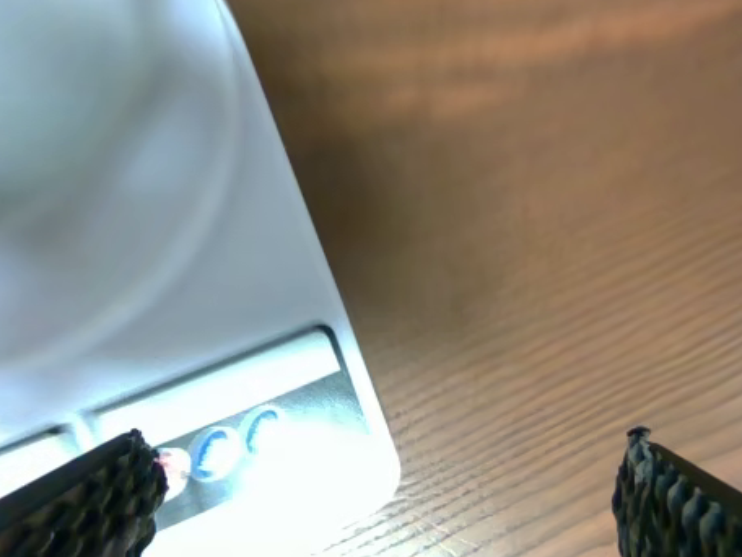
Question: Determine the axial distance between the fingertips and the bowl at (0, 90).
Answer: approx. 5.6cm

Question: State the distance between the gripper fingertips and the buttons at (235, 451).
Answer: approx. 7.0cm

Question: Where does the scale at (274, 302) sit relative to the end effector, in its frame, along all three axes?
Answer: 3.3cm to the left, 0.2cm up, 6.2cm forward

Question: To get the tool pointing straight at the bowl at (0, 90), which way do I go and by how much?
Answer: 8.9cm to the left, 6.0cm up

